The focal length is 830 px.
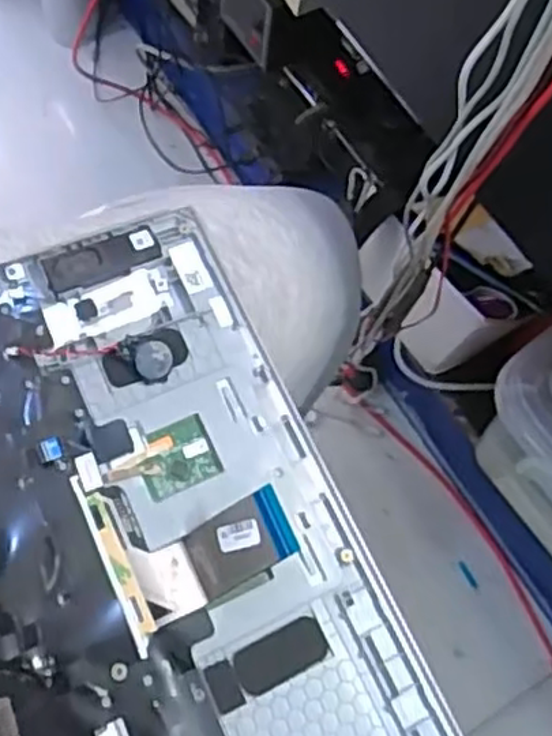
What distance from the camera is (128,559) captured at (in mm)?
363

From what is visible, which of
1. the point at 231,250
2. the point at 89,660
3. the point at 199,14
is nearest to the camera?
the point at 89,660

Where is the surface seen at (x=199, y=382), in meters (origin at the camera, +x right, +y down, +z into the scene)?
(-0.037, 0.005, 0.396)

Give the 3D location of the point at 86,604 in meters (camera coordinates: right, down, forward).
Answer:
(-0.080, 0.097, 0.353)

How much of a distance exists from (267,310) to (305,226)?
5.2 cm

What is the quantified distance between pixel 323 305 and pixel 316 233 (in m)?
0.038

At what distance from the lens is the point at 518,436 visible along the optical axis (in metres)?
0.745

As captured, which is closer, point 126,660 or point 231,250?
point 126,660

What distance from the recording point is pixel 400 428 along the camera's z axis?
1068 millimetres

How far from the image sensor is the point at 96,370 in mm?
386

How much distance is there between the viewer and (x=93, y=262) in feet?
1.297

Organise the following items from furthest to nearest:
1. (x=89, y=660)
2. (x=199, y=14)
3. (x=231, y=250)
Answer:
(x=199, y=14), (x=231, y=250), (x=89, y=660)

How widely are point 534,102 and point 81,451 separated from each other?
0.845 ft

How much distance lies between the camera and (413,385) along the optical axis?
98.3cm

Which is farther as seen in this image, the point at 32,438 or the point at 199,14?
the point at 199,14

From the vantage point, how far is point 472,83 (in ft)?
1.324

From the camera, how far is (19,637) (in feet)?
1.126

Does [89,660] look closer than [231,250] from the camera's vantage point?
Yes

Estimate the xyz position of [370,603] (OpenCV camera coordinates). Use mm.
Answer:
(39, 100, 382)

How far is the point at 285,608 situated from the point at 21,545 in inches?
4.56

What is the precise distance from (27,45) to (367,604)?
1033mm

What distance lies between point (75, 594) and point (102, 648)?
2.4cm

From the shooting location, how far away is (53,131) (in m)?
1.197
